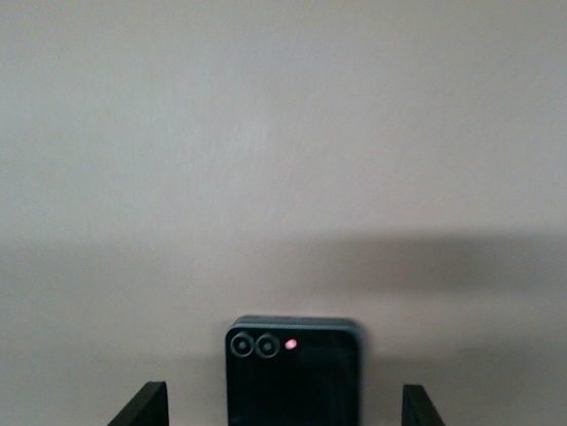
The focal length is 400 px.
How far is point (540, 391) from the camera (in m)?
0.211
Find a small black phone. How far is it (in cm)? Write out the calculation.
Location: (293, 368)
Opposite edges: (227, 394), (360, 396)
Span in the image = √((360 - 227)² + (396 - 394)²) = 133 px
True span ≈ 7.1 cm
Depth = focal length × true span / span in the image = 400 × 7.1 / 133 = 21.4 cm
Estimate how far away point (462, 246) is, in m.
0.206
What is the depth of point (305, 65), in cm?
20.3
